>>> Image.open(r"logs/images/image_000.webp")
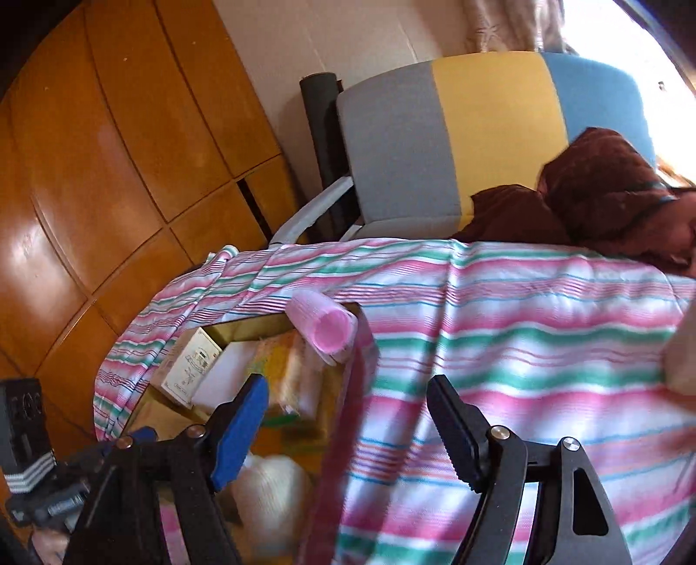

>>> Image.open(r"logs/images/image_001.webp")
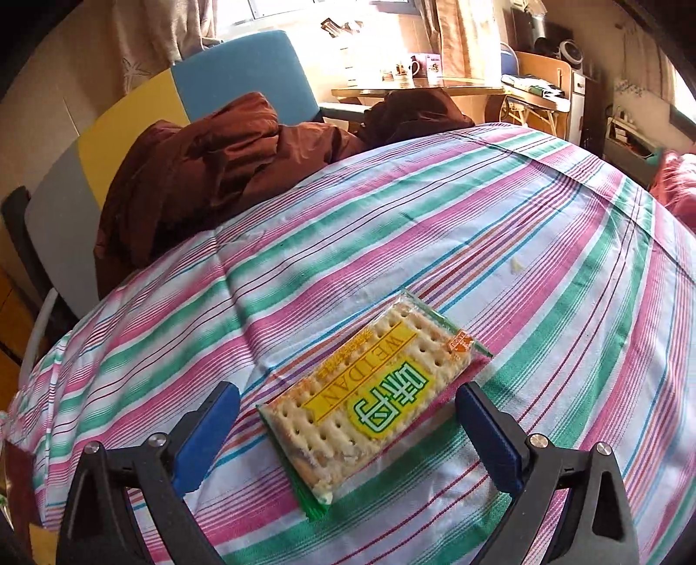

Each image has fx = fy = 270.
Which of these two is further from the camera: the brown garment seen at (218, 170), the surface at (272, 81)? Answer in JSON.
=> {"result": "surface at (272, 81)"}
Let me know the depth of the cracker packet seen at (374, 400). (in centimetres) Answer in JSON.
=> {"result_cm": 10.3}
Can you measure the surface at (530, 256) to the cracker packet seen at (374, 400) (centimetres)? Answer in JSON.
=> {"result_cm": 14.6}
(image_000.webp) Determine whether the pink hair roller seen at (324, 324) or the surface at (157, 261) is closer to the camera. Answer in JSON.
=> {"result": "pink hair roller seen at (324, 324)"}
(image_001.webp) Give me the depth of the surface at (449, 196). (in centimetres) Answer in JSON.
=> {"result_cm": 21.1}
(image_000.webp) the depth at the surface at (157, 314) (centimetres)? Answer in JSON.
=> {"result_cm": 56.9}
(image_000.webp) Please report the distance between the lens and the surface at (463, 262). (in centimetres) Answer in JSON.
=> {"result_cm": 31.1}
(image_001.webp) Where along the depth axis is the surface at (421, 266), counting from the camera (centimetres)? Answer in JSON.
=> {"result_cm": 16.5}
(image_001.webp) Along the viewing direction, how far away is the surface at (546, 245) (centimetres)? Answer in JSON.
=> {"result_cm": 15.5}
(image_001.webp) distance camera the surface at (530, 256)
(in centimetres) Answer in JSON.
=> {"result_cm": 15.3}
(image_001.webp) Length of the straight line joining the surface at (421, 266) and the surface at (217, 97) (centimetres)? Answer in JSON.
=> {"result_cm": 78.9}
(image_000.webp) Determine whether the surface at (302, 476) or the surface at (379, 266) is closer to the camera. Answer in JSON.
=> {"result": "surface at (302, 476)"}
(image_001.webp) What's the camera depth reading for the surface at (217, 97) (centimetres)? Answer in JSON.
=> {"result_cm": 52.0}
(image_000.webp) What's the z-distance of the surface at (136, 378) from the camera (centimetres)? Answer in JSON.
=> {"result_cm": 36.6}
